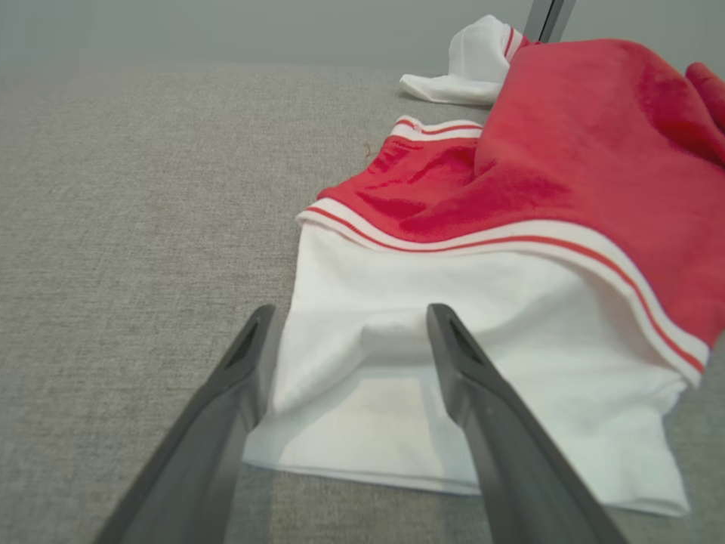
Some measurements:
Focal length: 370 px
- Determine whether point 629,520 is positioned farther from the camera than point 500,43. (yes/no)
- No
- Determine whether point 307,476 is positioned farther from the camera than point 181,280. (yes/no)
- No
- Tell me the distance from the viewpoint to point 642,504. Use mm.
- 97 mm
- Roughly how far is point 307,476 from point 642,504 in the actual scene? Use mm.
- 95 mm
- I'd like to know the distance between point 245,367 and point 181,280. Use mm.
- 74 mm
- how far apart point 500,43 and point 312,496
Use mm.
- 297 mm
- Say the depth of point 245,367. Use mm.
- 79 mm
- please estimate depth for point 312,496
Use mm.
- 94 mm
